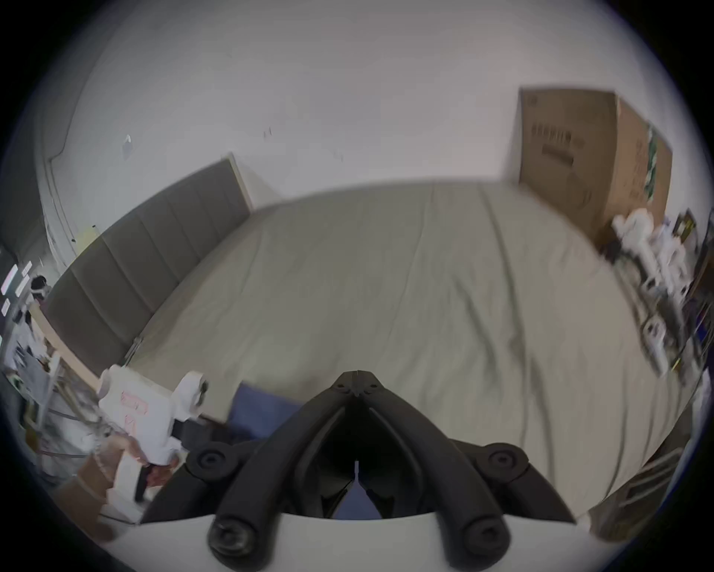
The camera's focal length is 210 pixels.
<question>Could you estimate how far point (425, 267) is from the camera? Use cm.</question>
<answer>Approximately 42.5 cm.</answer>
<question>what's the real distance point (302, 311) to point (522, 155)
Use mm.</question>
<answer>Approximately 1209 mm.</answer>
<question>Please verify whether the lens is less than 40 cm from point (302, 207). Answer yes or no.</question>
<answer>No</answer>
